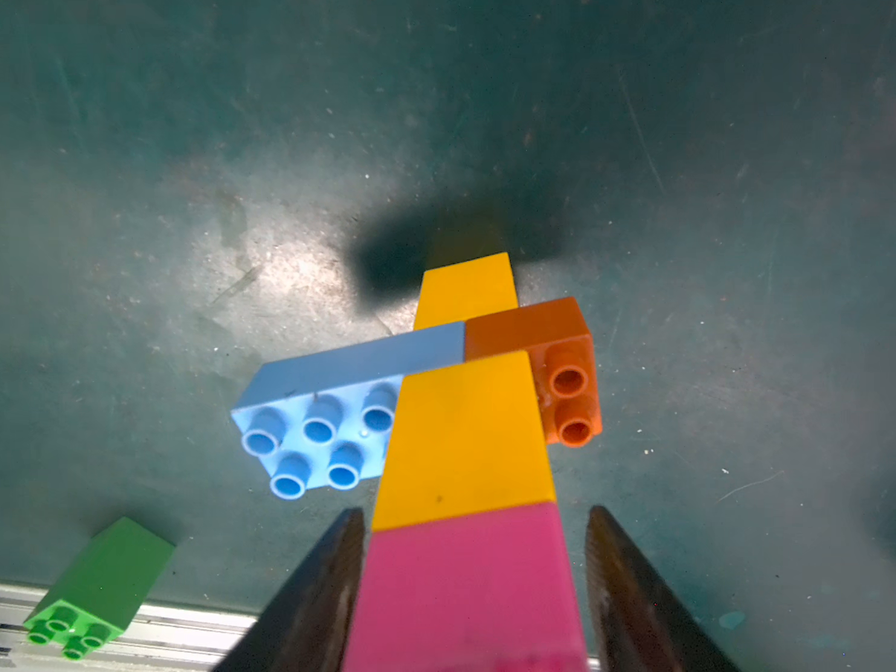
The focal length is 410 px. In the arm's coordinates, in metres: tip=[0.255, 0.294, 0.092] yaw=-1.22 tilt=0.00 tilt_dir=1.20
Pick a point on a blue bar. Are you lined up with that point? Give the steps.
Blue bar: pixel (325, 424)
Going straight down, the gripper lands at: (466, 341)
Error right in the picture: about -0.037 m
Error up in the picture: about 0.012 m (as if seen from straight overhead; perspective puts the point's pixel below the landing spot)
Picture right, in the arm's axes = (cos(yaw), sin(yaw)) = (cos(-1.22), sin(-1.22)) = (0.344, -0.939)
Picture up, in the arm's axes = (-sin(yaw), cos(yaw)) = (0.939, 0.344)
Move = error right * picture right + error up * picture up = -0.037 * (0.344, -0.939) + 0.012 * (0.939, 0.344) = (-0.001, 0.039) m
Target = tip + move = (0.255, 0.294) + (-0.001, 0.039) = (0.254, 0.333) m
Distance to move = sqrt((-0.001)^2 + 0.039^2) = 0.039 m
Lined up (within 0.02 m)? 0.039 >= 0.02, so no
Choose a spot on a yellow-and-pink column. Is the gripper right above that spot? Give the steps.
Yellow-and-pink column: pixel (464, 431)
Going straight down, the gripper lands at: (466, 341)
Error right in the picture: about 0.000 m
Error up in the picture: about 0.029 m (as if seen from straight overhead; perspective puts the point's pixel below the landing spot)
Picture right, in the arm's axes = (cos(yaw), sin(yaw)) = (cos(-1.22), sin(-1.22)) = (0.344, -0.939)
Picture up, in the arm's axes = (-sin(yaw), cos(yaw)) = (0.939, 0.344)
Move = error right * picture right + error up * picture up = 0.000 * (0.344, -0.939) + 0.029 * (0.939, 0.344) = (0.027, 0.010) m
Target = tip + move = (0.255, 0.294) + (0.027, 0.010) = (0.282, 0.304) m
Distance to move = sqrt(0.027^2 + 0.010^2) = 0.029 m
Lined up (within 0.02 m)? 0.029 >= 0.02, so no
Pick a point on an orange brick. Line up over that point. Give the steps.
Orange brick: pixel (552, 355)
Going straight down, the gripper lands at: (466, 341)
Error right in the picture: about 0.021 m
Error up in the picture: about 0.033 m (as if seen from straight overhead; perspective puts the point's pixel below the landing spot)
Picture right, in the arm's axes = (cos(yaw), sin(yaw)) = (cos(-1.22), sin(-1.22)) = (0.344, -0.939)
Picture up, in the arm's axes = (-sin(yaw), cos(yaw)) = (0.939, 0.344)
Move = error right * picture right + error up * picture up = 0.021 * (0.344, -0.939) + 0.033 * (0.939, 0.344) = (0.038, -0.008) m
Target = tip + move = (0.255, 0.294) + (0.038, -0.008) = (0.293, 0.286) m
Distance to move = sqrt(0.038^2 + (-0.008)^2) = 0.039 m
Lined up already (within 0.02 m)? 0.039 >= 0.02, so no
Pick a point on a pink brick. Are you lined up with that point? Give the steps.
Pink brick: pixel (470, 587)
Going straight down, the gripper lands at: (466, 341)
Error right in the picture: about 0.001 m
Error up in the picture: about 0.026 m (as if seen from straight overhead; perspective puts the point's pixel below the landing spot)
Picture right, in the arm's axes = (cos(yaw), sin(yaw)) = (cos(-1.22), sin(-1.22)) = (0.344, -0.939)
Picture up, in the arm's axes = (-sin(yaw), cos(yaw)) = (0.939, 0.344)
Move = error right * picture right + error up * picture up = 0.001 * (0.344, -0.939) + 0.026 * (0.939, 0.344) = (0.025, 0.008) m
Target = tip + move = (0.255, 0.294) + (0.025, 0.008) = (0.280, 0.302) m
Distance to move = sqrt(0.025^2 + 0.008^2) = 0.026 m
Lined up (within 0.02 m)? 0.026 >= 0.02, so no
